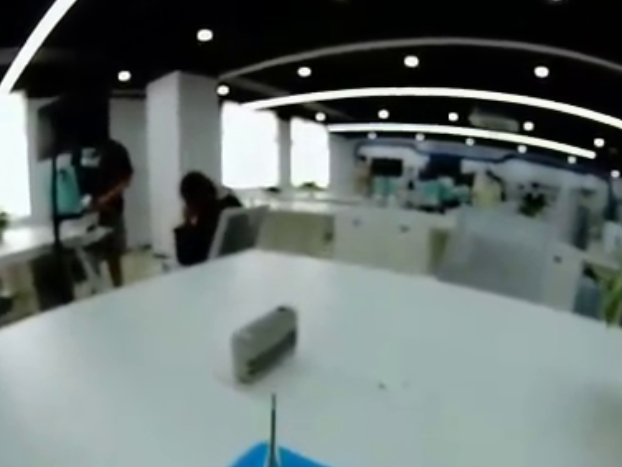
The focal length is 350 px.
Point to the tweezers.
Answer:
[271,439]

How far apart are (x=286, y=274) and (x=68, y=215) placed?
4.481 ft

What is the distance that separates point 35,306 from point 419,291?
9.228 ft

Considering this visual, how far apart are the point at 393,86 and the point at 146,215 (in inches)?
160.19

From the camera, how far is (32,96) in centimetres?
327.7

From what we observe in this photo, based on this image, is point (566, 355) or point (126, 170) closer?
point (566, 355)

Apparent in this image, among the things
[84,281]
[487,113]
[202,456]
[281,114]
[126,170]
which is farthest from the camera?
[281,114]

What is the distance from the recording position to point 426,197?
17.655ft

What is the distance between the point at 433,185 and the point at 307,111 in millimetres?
2501

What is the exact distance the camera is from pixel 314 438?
0.309 metres

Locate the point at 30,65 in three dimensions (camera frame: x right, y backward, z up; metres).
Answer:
(-3.040, -2.757, 2.215)

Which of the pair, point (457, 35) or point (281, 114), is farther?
point (281, 114)

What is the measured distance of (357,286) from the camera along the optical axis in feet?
2.698

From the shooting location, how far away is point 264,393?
0.384 meters

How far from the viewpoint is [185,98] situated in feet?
13.129

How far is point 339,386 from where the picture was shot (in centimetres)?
40.6

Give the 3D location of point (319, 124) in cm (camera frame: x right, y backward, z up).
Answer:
(18.3, -615.5, 198.4)

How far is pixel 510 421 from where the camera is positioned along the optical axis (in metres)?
0.327
